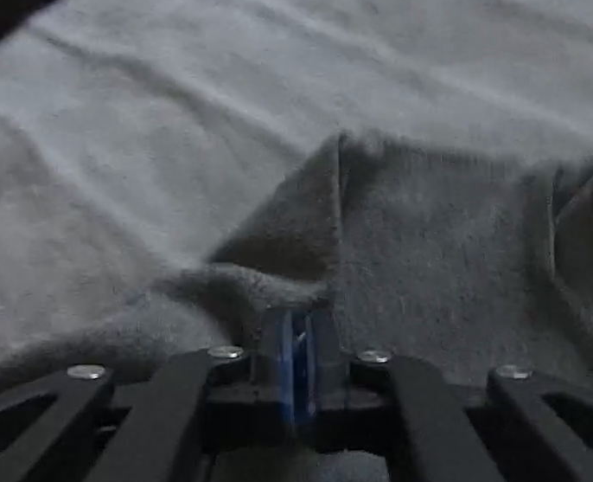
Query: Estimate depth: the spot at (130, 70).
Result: 255mm
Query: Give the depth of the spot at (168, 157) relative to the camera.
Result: 224mm
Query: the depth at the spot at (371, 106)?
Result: 224mm
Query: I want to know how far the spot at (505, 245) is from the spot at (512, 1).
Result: 120mm
